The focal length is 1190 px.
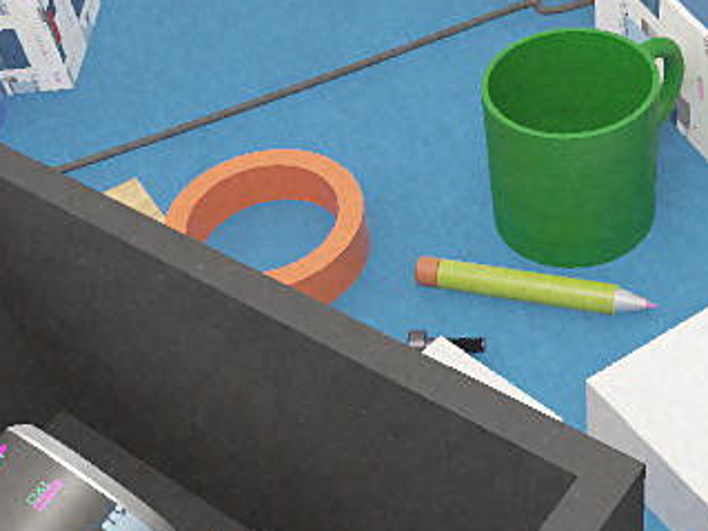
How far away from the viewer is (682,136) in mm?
615

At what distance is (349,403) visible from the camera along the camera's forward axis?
0.34m

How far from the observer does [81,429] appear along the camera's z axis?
538mm

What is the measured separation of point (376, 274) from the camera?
581 millimetres

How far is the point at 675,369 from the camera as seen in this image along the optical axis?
458 millimetres

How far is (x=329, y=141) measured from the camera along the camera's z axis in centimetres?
65.7

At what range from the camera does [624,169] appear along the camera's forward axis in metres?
0.53

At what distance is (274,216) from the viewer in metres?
0.62

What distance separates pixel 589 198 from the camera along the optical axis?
0.53 meters
